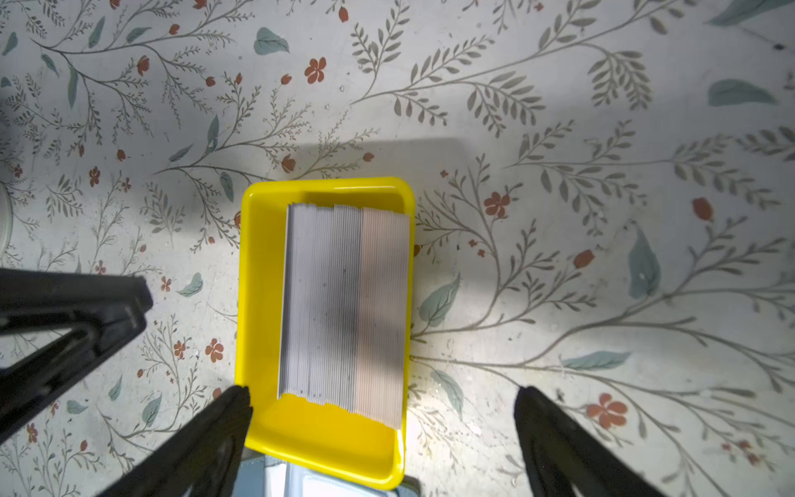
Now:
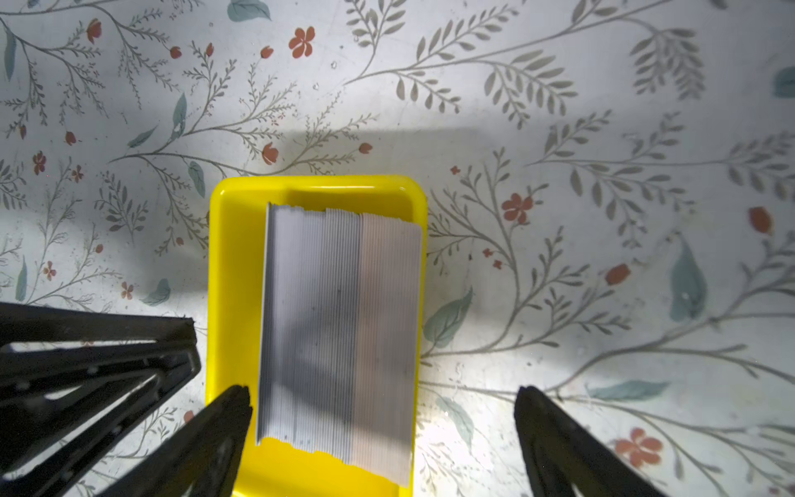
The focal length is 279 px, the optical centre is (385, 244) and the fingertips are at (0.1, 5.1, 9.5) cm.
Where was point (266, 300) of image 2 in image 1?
[286, 282]
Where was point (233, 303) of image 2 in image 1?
[259, 290]
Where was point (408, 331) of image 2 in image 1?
[399, 301]
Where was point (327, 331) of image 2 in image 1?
[335, 302]
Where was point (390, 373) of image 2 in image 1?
[385, 335]
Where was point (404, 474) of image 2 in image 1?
[396, 418]
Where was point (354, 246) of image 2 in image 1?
[356, 234]
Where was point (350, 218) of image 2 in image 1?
[352, 211]
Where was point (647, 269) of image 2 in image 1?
[608, 253]
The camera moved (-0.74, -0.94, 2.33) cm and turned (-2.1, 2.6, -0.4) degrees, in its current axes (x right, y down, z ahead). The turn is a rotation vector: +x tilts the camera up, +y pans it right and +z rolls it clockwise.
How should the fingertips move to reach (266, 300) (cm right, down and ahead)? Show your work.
In image 1: (286, 282)
Lens distortion: small
Without the rotation = (286, 282) rotated by (2.1, -2.6, 0.4) degrees = (272, 271)
Disparity in y = 271 - 300 = -29 px
Pixels from centre = 271 - 244 = 27 px
Depth = (focal length * move down - pixels from centre * move ahead) / disparity = (279 * (-0.94) - 27 * 2.33) / (-29) = (-262.26 - 62.91) / (-29) = -325.17 / (-29) = 11.2 cm
Right of the camera = (x - centre x) * depth / focal length = (266 - 385) * 11.2 / 279 = -4.8 cm
Down from the camera = (y - centre y) * depth / focal length = (300 - 244) * 11.2 / 279 = 2.2 cm
Offset = (right, down, depth) - fingertips = (-4.8, 2.2, 11.2) - (0.1, 5.1, 9.5) = (-4.9, -2.9, 1.7) cm
Between the fingers? no
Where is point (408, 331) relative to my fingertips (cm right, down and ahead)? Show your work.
In image 1: (399, 301)
Lens distortion: small
Without the rotation = (399, 301) rotated by (2.1, -2.6, 0.4) degrees = (386, 290)
Disparity in y = 290 - 331 = -41 px
Pixels from centre = 290 - 244 = 46 px
Depth = (focal length * move down - pixels from centre * move ahead) / disparity = (279 * (-0.94) - 46 * 2.33) / (-41) = (-262.26 - 107.18) / (-41) = -369.44 / (-41) = 9.0 cm
Right of the camera ~ 0.7 cm
Down from the camera ~ 2.6 cm
Offset = (right, down, depth) - fingertips = (0.7, 2.6, 9.0) - (0.1, 5.1, 9.5) = (0.6, -2.5, -0.5) cm
Between the fingers? no
